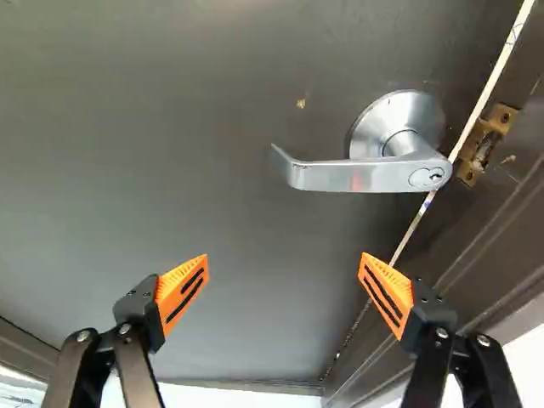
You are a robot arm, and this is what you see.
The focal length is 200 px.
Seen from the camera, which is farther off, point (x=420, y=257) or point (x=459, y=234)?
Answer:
Point (x=420, y=257)
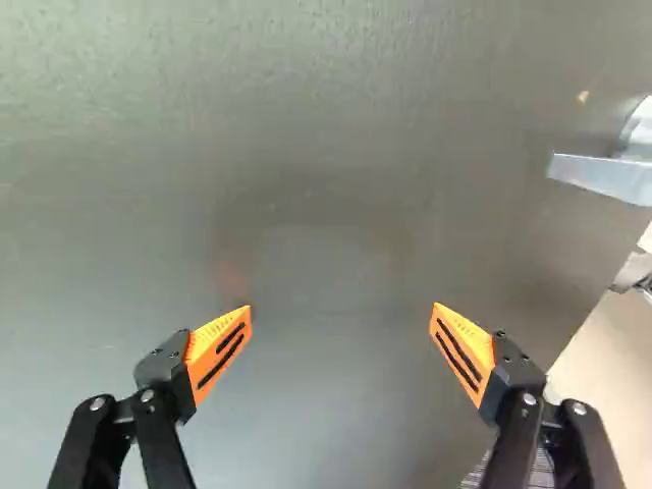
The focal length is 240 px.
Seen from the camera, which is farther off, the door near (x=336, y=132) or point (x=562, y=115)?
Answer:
Point (x=562, y=115)
